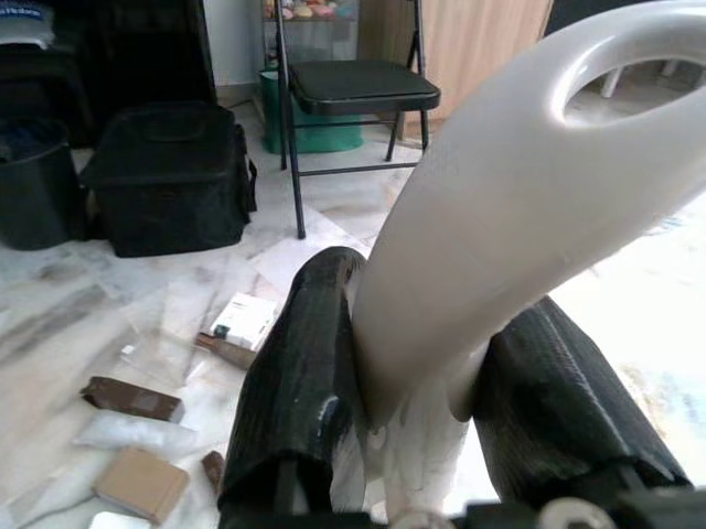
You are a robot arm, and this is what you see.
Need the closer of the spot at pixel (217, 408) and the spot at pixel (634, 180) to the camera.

That's the spot at pixel (634, 180).

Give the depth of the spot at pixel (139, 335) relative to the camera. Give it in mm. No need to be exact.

Depth: 1012 millimetres.

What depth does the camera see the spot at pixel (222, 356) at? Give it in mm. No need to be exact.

975 millimetres or so.

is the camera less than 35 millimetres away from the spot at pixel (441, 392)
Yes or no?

No.

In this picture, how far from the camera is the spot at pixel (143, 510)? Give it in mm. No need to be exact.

The spot at pixel (143, 510) sits about 720 millimetres away.

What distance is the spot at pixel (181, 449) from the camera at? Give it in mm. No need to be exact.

About 821 millimetres from the camera.

